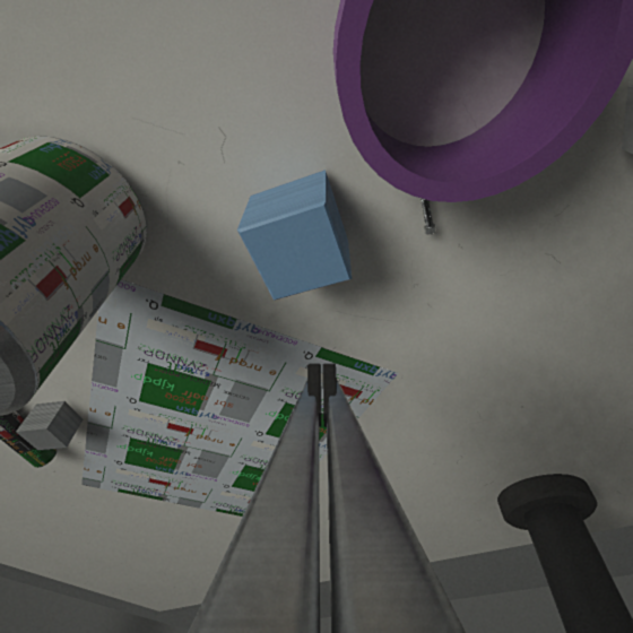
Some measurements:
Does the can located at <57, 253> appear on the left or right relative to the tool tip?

The can located at <57, 253> is positioned to the gripper's left.

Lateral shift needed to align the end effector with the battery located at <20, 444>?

Compared with the fingertips, the battery located at <20, 444> sits off to the side by 0.252 m to the left.

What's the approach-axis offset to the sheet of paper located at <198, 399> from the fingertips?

Measured along the approach axis, the fingertips are short of the sheet of paper located at <198, 399> by 0.091 m.

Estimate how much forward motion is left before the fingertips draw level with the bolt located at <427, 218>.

Looking down the gripper's axis, the fingertips are behind the bolt located at <427, 218> by 0.086 m.

